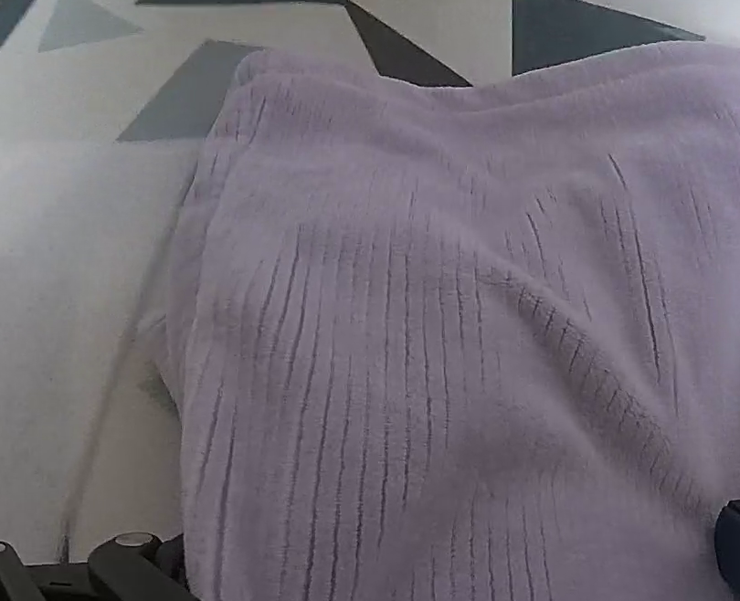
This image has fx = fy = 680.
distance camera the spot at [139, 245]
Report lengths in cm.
Approximately 21.3 centimeters

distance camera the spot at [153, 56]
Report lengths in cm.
Approximately 28.7 centimeters

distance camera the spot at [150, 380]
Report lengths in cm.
Approximately 18.2 centimeters

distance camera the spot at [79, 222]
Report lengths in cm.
Approximately 22.1 centimeters

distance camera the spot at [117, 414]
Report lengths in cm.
Approximately 17.5 centimeters

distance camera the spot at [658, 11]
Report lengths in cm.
Approximately 34.1 centimeters

